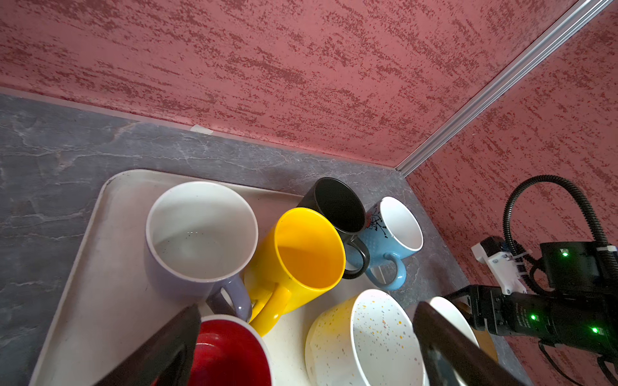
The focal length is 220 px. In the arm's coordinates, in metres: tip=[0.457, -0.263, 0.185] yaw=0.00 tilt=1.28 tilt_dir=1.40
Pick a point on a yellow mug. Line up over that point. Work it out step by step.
Yellow mug: at (282, 270)
Where the gripper would land: (215, 369)
Error right in the picture ≈ 0.019 m
Error up in the picture ≈ 0.054 m
Picture right, in the arm's axes = (cos(yaw), sin(yaw)) = (cos(0.00), sin(0.00)) = (1.000, 0.000)
Picture up, in the arm's axes = (-sin(yaw), cos(yaw)) = (0.000, 1.000)
Move = error right * picture right + error up * picture up = 0.019 * (1.000, 0.000) + 0.054 * (0.000, 1.000) = (0.019, 0.054) m
Goal = tip + move = (0.457, -0.263) + (0.019, 0.054) = (0.476, -0.209) m
Length of the move = sqrt(0.019^2 + 0.054^2) = 0.057 m
Lined up before moving (within 0.02 m)? 0.057 >= 0.02, so no
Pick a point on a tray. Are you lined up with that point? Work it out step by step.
Tray: at (112, 311)
Where the gripper would land: (215, 369)
Error right in the picture ≈ -0.093 m
Error up in the picture ≈ 0.033 m
Picture right, in the arm's axes = (cos(yaw), sin(yaw)) = (cos(0.00), sin(0.00)) = (1.000, 0.000)
Picture up, in the arm's axes = (-sin(yaw), cos(yaw)) = (0.000, 1.000)
Move = error right * picture right + error up * picture up = -0.093 * (1.000, 0.000) + 0.033 * (0.000, 1.000) = (-0.093, 0.033) m
Goal = tip + move = (0.457, -0.263) + (-0.093, 0.033) = (0.364, -0.230) m
Length of the move = sqrt((-0.093)^2 + 0.033^2) = 0.099 m
Lined up (within 0.02 m)? 0.099 >= 0.02, so no
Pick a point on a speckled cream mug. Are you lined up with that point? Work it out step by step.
Speckled cream mug: at (361, 346)
Where the gripper would land: (215, 369)
Error right in the picture ≈ 0.168 m
Error up in the picture ≈ 0.029 m
Picture right, in the arm's axes = (cos(yaw), sin(yaw)) = (cos(0.00), sin(0.00)) = (1.000, 0.000)
Picture up, in the arm's axes = (-sin(yaw), cos(yaw)) = (0.000, 1.000)
Move = error right * picture right + error up * picture up = 0.168 * (1.000, 0.000) + 0.029 * (0.000, 1.000) = (0.168, 0.029) m
Goal = tip + move = (0.457, -0.263) + (0.168, 0.029) = (0.625, -0.234) m
Length of the move = sqrt(0.168^2 + 0.029^2) = 0.170 m
Lined up (within 0.02 m)? 0.170 >= 0.02, so no
